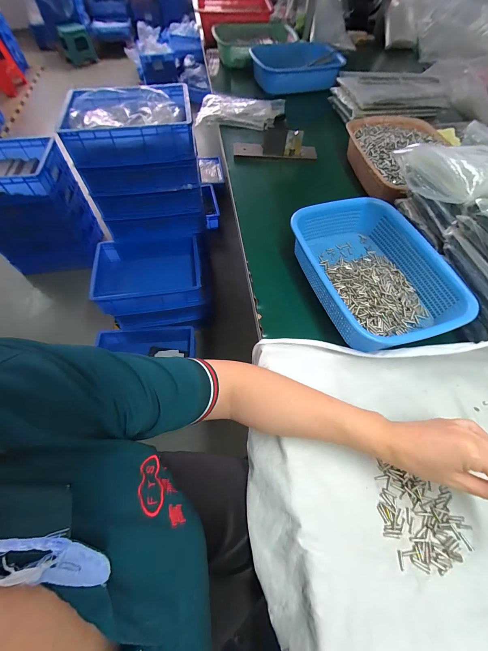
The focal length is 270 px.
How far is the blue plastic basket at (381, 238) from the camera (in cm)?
46.2
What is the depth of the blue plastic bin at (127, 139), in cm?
93.9
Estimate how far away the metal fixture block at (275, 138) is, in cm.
68.0
